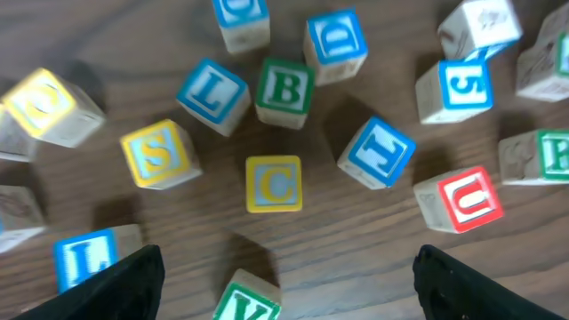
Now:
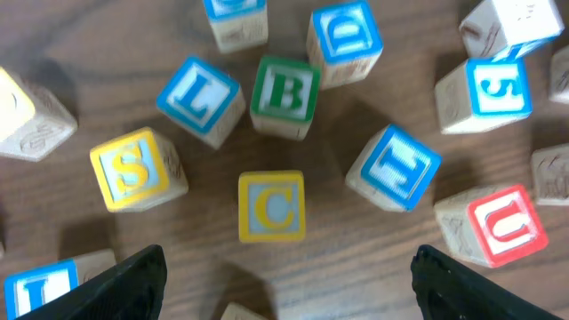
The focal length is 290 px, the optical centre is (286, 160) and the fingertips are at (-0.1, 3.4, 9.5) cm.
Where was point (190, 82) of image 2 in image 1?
[205, 80]
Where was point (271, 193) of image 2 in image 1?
[273, 172]
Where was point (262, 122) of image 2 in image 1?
[266, 113]
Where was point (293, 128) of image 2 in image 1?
[292, 119]
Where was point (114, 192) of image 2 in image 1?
[142, 172]
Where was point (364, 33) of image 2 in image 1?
[353, 38]
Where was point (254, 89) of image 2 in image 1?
[259, 86]
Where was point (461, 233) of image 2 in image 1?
[434, 207]
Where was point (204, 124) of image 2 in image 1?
[217, 116]
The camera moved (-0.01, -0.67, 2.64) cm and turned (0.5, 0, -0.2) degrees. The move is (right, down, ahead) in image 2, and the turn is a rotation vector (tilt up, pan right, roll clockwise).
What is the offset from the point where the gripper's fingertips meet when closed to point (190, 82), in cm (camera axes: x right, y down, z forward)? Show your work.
Match in image 1: (205, 80)
Lens distortion: small
Without the rotation = (205, 80) rotated by (-0.5, 0, 0.2) degrees = (205, 82)
Disparity in x = 205 - 190 = 15 px
Pixels from centre = 205 - 286 = -81 px
Depth = (focal length · move right - pixels from centre · move ahead) / disparity = (290 · (-0.01) - (-81) · 2.64) / 15 = (-2.9 - (-213.84)) / 15 = 210.94 / 15 = 14.1 cm
Right of the camera = (x - centre x) · depth / focal length = (190 - 286) · 14.1 / 290 = -4.7 cm
Down from the camera = (y - centre y) · depth / focal length = (82 - 160) · 14.1 / 290 = -3.8 cm
From the fingertips = (right, down, depth) - fingertips = (-4.7, -3.8, 14.1) - (-0.1, 3.4, 9.5) = (-4.6, -7.2, 4.6) cm
If I closed now, would that point be between the fingertips? no
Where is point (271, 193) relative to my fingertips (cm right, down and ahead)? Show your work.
Match in image 1: (273, 172)
Lens distortion: small
Without the rotation = (273, 172) rotated by (-0.5, 0, 0.2) degrees = (273, 174)
Disparity in y = 174 - 193 = -19 px
Pixels from centre = 174 - 160 = 14 px
Depth = (focal length · move down - pixels from centre · move ahead) / disparity = (290 · (-0.67) - 14 · 2.64) / (-19) = (-194.3 - 36.96) / (-19) = -231.26 / (-19) = 12.2 cm
Right of the camera = (x - centre x) · depth / focal length = (271 - 286) · 12.2 / 290 = -0.6 cm
Down from the camera = (y - centre y) · depth / focal length = (193 - 160) · 12.2 / 290 = 1.4 cm
From the fingertips = (right, down, depth) - fingertips = (-0.6, 1.4, 12.2) - (-0.1, 3.4, 9.5) = (-0.5, -2.0, 2.7) cm
If I closed now, would that point be between the fingertips? no
